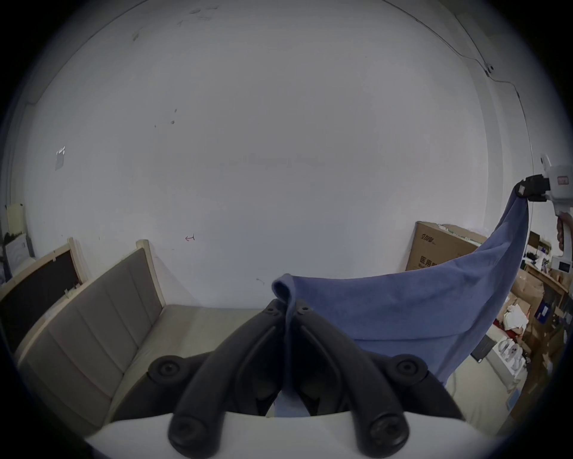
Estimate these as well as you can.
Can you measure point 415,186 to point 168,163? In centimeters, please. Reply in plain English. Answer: The direct distance between point 415,186 and point 168,163 works out to 128.8cm.
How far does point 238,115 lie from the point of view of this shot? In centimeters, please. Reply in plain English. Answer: Point 238,115 appears at a camera distance of 59.6cm.
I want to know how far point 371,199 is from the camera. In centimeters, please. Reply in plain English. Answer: Looking through the camera, point 371,199 is about 76.3cm away.
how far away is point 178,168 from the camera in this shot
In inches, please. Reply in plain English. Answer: The camera is separated from point 178,168 by 24.5in.
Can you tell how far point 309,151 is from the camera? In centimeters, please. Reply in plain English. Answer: The camera is separated from point 309,151 by 67.4cm.
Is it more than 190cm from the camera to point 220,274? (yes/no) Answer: No
